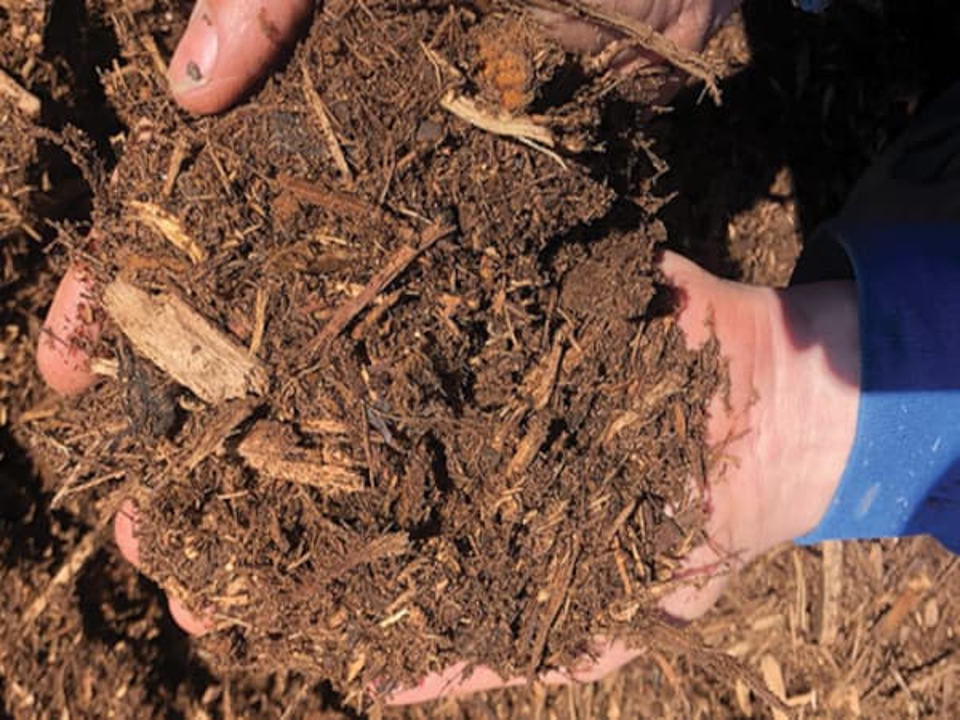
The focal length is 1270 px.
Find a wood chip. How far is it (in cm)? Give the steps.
Location: (184, 344)
Edge pixels: (104, 290), (260, 394)
Apparent size = sqrt((260 - 104)**2 + (394 - 290)**2) = 187 px
True size ~ 4.6 cm
Depth = focal length * true size / apparent size = 1270 * 4.6 / 187 = 31.2 cm
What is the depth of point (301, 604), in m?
0.328
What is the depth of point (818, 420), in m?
0.392
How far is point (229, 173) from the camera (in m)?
0.306
